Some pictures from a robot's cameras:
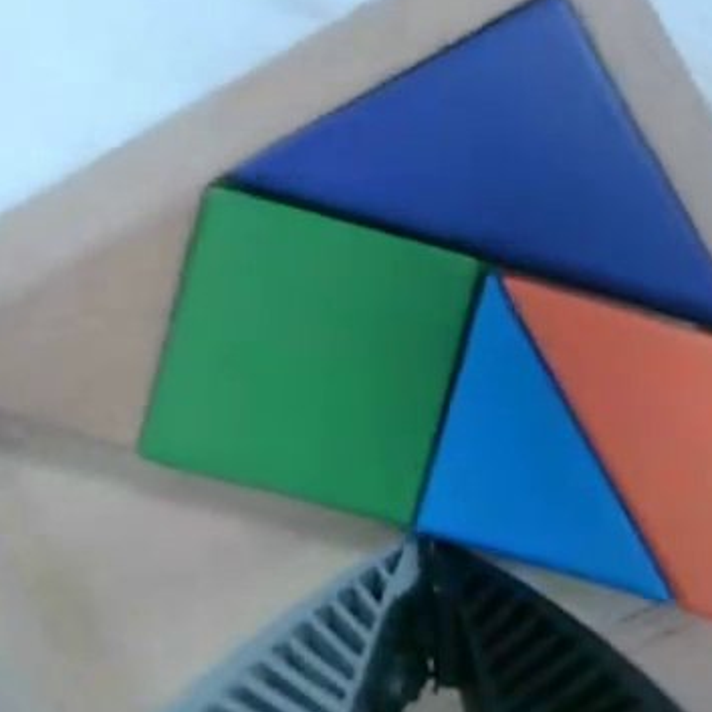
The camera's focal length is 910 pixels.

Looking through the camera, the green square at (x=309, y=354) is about 12.0 cm away.
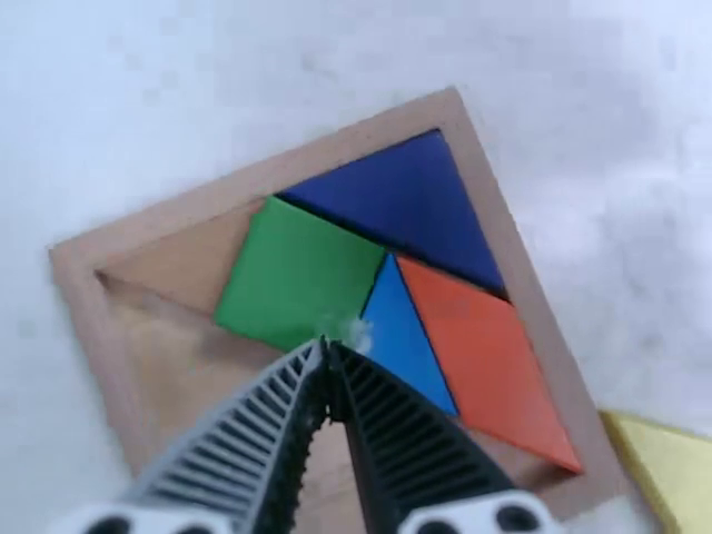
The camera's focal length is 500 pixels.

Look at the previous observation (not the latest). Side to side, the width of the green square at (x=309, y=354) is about 3.8 cm.
